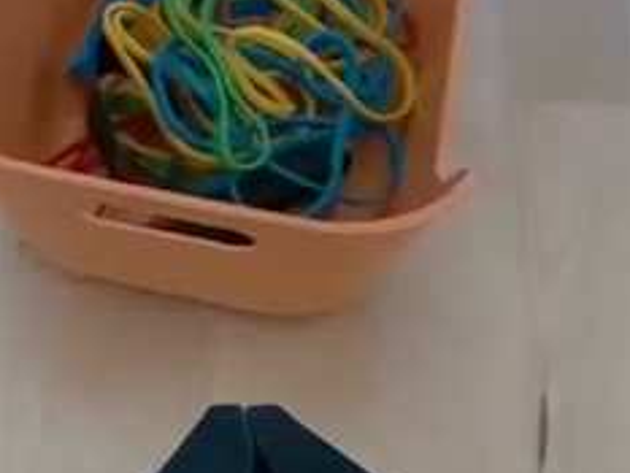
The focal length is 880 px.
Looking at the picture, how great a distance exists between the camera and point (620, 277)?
299 millimetres

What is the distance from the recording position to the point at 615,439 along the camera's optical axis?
0.889 ft

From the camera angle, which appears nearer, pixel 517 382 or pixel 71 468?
pixel 71 468

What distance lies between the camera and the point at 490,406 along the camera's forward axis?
0.271 meters

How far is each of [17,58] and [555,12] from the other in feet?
0.656

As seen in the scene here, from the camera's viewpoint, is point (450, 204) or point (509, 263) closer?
point (450, 204)

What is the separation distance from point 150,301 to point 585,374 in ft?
0.435

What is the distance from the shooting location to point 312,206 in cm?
26.9

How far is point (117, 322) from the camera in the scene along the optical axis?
267 mm

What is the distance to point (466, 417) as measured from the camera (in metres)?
0.268

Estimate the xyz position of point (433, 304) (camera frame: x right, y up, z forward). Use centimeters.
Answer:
(3.5, -2.1, 28.5)

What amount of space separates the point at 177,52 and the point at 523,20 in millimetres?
140

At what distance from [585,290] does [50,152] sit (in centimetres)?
17.7

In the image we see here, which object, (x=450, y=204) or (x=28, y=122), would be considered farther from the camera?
(x=28, y=122)

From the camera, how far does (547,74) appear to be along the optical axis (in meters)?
0.337

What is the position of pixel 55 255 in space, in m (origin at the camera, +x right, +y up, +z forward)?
(-0.078, -0.005, 0.254)

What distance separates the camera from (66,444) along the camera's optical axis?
0.805 feet
